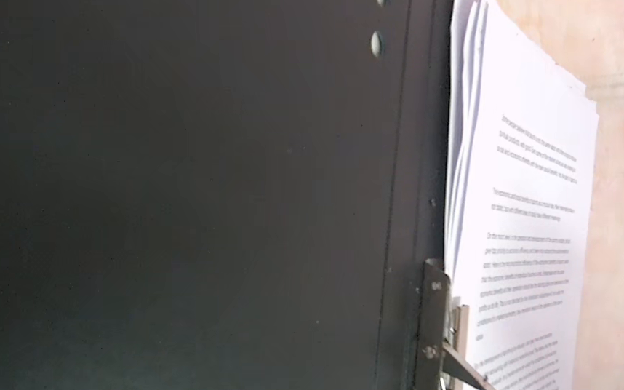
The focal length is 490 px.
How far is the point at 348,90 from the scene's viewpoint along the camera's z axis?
0.150 m

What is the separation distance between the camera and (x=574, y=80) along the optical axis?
1.100 feet

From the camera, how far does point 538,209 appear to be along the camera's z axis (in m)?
0.285

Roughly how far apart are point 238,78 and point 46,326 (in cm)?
6.5

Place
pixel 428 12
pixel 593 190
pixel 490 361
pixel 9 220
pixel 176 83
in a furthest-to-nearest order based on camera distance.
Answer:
pixel 593 190, pixel 490 361, pixel 428 12, pixel 176 83, pixel 9 220

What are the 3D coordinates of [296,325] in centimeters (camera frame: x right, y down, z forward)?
(-0.4, 3.5, 13.5)

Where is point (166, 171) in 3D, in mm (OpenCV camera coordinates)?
(-31, -4, 105)

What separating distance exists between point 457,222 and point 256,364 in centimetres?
11.0

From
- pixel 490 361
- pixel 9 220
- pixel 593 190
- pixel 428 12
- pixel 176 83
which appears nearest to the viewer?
pixel 9 220

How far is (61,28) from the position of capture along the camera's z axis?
8.9cm

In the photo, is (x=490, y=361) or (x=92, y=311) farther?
(x=490, y=361)

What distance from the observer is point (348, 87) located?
150mm

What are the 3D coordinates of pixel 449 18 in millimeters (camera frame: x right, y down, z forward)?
(53, -63, 196)

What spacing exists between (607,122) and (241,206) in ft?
1.342

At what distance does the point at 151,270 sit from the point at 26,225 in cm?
2.5

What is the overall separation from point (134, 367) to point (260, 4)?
84 mm

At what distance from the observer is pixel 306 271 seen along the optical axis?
0.138m

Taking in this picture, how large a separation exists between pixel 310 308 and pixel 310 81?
0.196 feet

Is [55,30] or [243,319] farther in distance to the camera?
[243,319]

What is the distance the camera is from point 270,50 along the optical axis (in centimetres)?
12.7

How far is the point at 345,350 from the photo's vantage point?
151 mm

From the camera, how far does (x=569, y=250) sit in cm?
34.8

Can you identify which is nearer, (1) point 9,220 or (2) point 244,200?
(1) point 9,220
